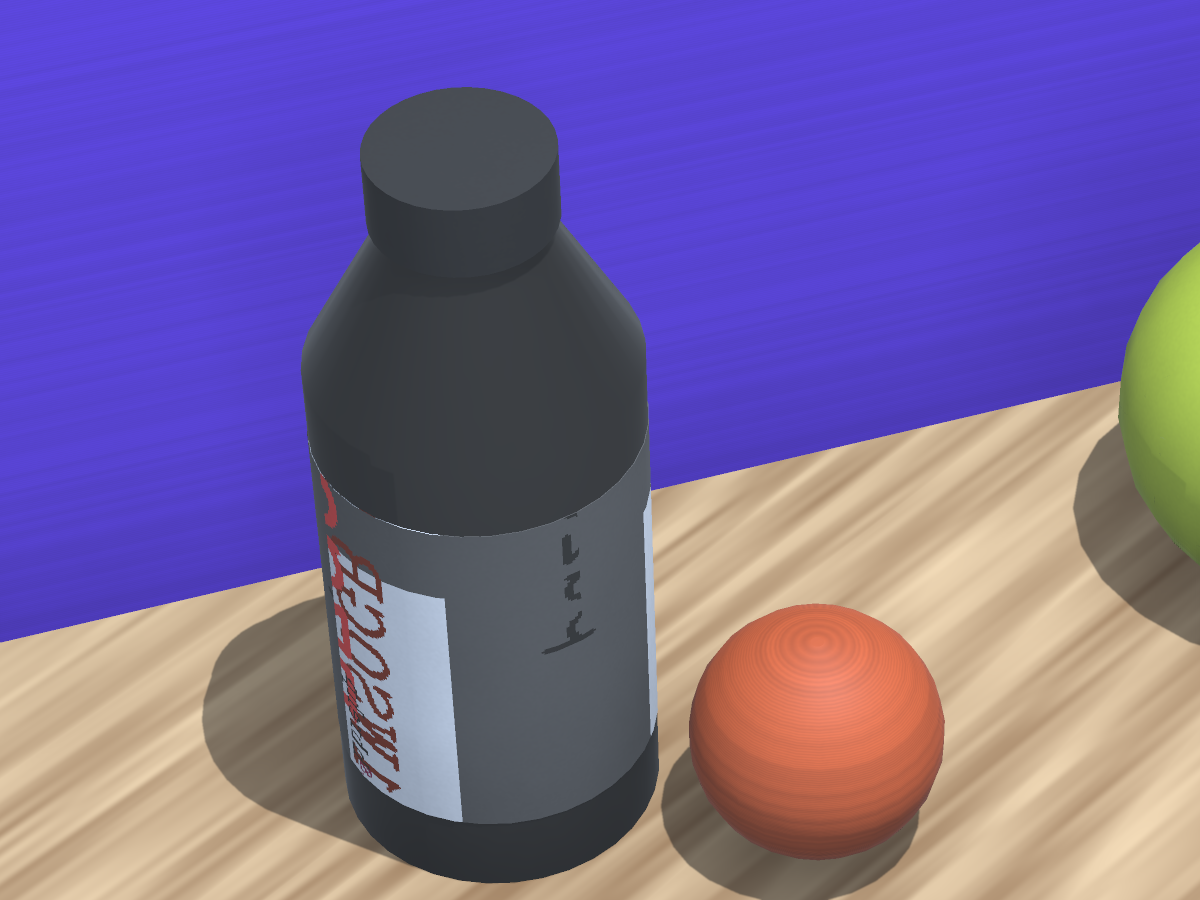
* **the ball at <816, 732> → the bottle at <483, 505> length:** 2.8 inches
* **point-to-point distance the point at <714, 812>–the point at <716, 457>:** 3.3 inches
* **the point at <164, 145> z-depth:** 25.9 inches
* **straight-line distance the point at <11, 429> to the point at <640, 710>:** 4.7 inches
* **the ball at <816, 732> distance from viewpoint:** 25.5 inches
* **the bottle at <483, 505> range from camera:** 24.2 inches
